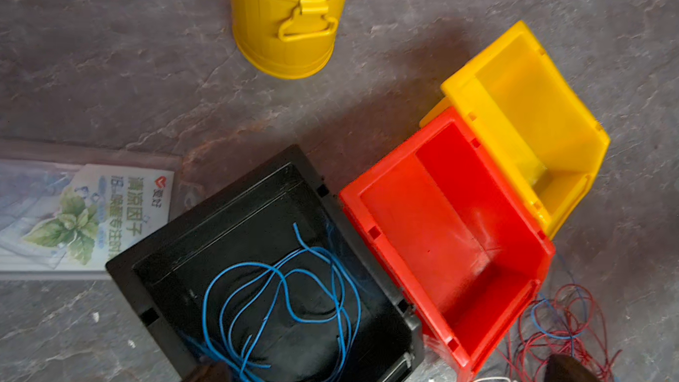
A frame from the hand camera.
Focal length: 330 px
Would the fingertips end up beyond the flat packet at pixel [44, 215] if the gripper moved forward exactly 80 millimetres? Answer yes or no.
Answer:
no
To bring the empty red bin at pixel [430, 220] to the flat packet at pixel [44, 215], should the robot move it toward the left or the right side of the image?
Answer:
left
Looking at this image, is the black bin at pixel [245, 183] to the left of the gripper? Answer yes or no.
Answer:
yes
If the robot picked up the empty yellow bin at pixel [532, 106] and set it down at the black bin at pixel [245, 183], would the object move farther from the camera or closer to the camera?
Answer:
closer
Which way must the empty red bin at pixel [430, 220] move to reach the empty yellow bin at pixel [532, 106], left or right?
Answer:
right
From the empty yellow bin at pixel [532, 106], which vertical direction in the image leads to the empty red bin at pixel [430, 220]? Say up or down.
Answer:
down
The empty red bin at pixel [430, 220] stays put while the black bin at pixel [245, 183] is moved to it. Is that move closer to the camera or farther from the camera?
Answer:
farther
